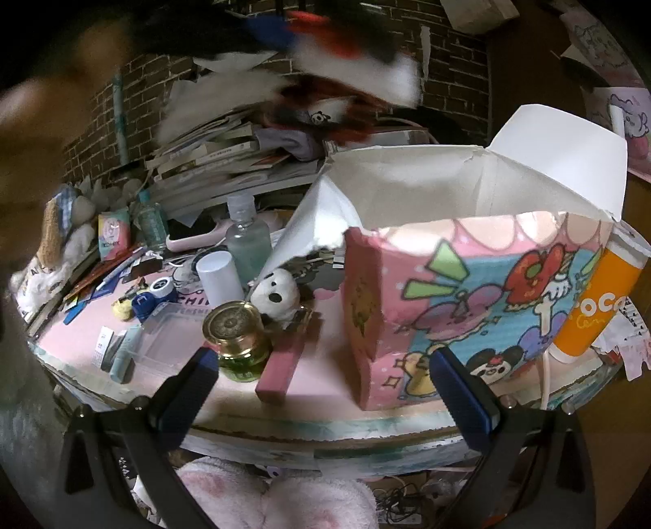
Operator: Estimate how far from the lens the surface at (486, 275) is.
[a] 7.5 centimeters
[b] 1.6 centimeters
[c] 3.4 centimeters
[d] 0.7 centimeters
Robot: a
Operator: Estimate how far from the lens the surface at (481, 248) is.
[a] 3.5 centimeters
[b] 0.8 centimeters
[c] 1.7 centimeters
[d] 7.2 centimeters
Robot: d
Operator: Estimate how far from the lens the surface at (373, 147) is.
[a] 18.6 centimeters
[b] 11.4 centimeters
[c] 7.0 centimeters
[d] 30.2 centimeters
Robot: a
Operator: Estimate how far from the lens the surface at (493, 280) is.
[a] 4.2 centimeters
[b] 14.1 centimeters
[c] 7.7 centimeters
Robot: c
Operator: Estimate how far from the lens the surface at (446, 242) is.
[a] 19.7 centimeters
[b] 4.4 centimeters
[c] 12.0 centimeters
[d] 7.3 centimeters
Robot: d
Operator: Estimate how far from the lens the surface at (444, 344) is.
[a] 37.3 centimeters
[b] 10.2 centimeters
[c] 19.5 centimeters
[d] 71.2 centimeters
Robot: b
